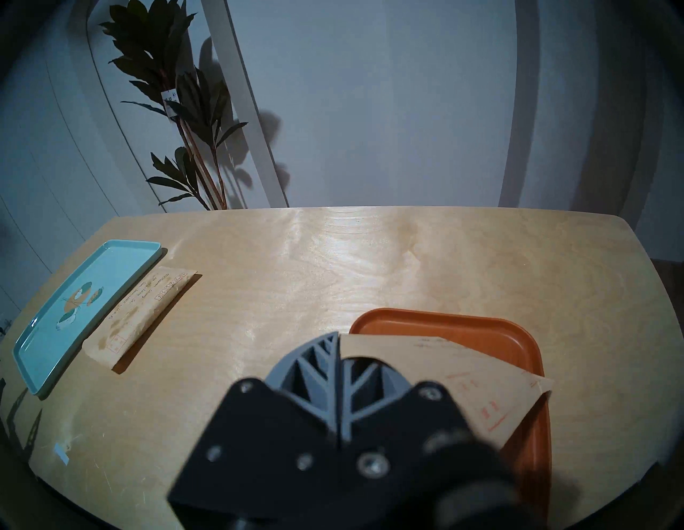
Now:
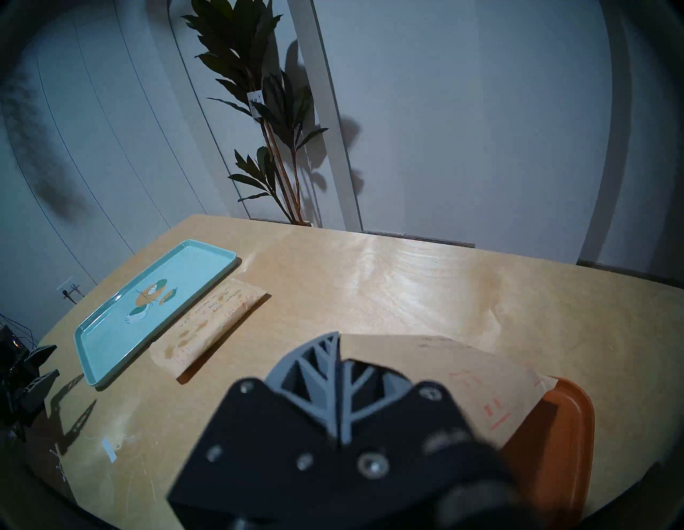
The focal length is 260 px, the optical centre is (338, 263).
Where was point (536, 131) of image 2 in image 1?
[444, 112]
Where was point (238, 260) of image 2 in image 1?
[164, 250]
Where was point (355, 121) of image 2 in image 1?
[275, 115]
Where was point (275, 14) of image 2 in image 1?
[188, 13]
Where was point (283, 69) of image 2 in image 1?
[198, 66]
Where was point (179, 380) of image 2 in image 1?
[115, 369]
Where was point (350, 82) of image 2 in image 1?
[266, 76]
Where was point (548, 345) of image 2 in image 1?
[463, 269]
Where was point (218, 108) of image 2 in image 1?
[132, 110]
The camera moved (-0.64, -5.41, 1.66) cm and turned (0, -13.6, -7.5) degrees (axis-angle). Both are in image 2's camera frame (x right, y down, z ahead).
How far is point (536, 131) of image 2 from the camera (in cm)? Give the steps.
In image 1: (444, 112)
Lens distortion: too large to triangulate
Estimated depth ≈ 89.7 cm
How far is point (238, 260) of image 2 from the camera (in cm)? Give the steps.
In image 1: (164, 250)
Lens distortion: too large to triangulate
Estimated depth ≈ 51.8 cm
